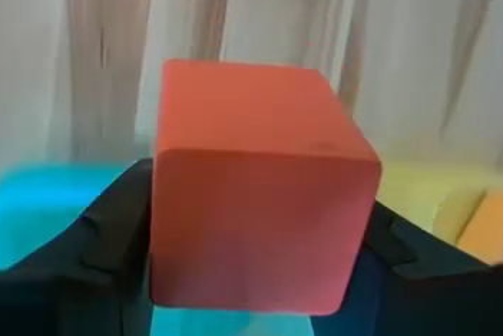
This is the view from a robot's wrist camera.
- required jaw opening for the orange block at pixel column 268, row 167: 3.1 cm
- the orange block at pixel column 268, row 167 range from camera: 6.3 cm
